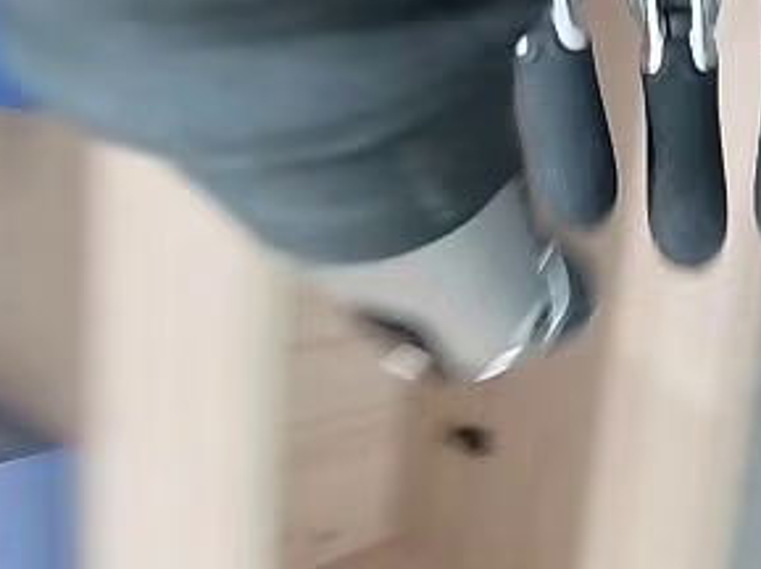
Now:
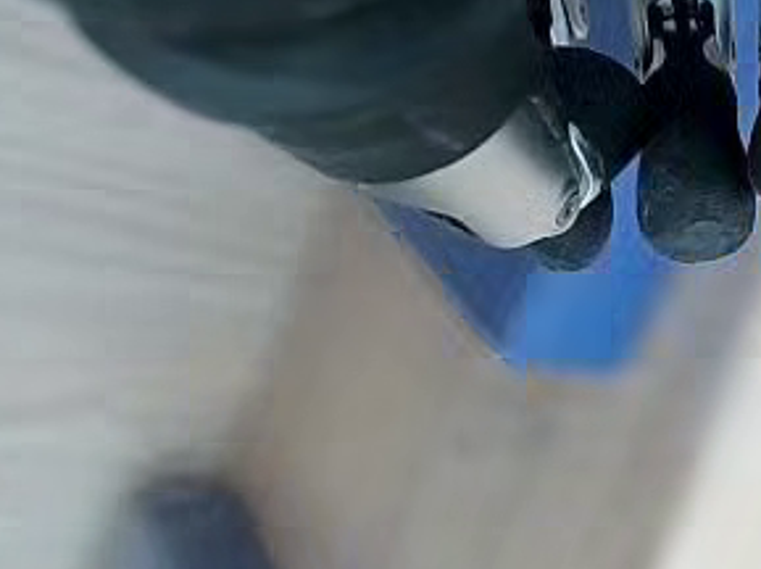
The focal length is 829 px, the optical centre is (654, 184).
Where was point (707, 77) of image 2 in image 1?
on the gripper
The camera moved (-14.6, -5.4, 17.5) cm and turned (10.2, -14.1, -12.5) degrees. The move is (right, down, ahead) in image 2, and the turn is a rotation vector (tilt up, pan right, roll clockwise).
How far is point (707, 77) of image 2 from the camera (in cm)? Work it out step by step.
Match in image 1: it moves with the camera, so can't triangulate
Depth by eye: about 12.7 cm
